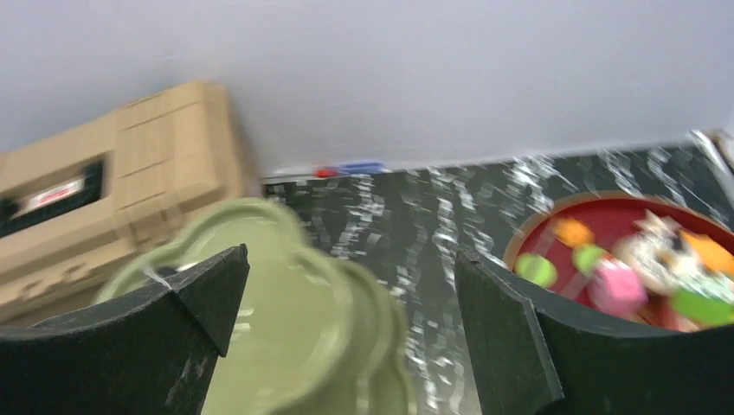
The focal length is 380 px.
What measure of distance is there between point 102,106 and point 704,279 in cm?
82.1

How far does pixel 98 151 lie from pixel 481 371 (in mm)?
520

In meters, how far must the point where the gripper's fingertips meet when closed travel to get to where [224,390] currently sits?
0.171

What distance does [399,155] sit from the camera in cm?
63.0

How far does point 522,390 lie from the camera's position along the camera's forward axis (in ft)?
0.285

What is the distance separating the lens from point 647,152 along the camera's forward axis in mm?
554

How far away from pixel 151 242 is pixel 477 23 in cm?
45.7

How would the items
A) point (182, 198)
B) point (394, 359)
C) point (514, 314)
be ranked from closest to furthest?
point (514, 314), point (182, 198), point (394, 359)

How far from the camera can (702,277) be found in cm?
38.0

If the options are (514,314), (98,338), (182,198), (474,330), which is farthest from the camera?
(182,198)

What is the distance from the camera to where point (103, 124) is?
48.7 cm

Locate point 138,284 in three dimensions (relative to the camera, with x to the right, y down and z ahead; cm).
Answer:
(-18.8, 6.0, 30.4)

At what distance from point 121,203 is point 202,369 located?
0.372 m

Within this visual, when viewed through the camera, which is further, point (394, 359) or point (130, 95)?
point (130, 95)

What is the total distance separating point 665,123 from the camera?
0.550 metres

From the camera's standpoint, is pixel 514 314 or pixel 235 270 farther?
pixel 235 270

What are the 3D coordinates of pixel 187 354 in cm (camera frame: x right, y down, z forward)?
(-4.8, 3.9, 10.0)

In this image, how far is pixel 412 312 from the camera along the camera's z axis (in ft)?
1.643

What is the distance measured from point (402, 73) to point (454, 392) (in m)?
0.413

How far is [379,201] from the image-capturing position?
1.984ft

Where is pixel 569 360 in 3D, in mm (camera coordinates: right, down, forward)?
(36, 27, 67)

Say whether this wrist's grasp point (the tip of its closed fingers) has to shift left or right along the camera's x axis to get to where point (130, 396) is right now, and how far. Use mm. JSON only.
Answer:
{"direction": "left", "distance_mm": 41}

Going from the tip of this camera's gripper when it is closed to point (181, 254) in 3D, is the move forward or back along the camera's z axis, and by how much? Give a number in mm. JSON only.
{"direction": "forward", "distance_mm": 163}

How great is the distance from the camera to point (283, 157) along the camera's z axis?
66.2 cm

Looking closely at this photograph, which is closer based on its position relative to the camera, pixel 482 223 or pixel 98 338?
pixel 98 338

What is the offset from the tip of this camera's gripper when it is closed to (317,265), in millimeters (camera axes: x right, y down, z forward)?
(-29, 23, 128)

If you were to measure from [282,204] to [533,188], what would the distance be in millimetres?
402
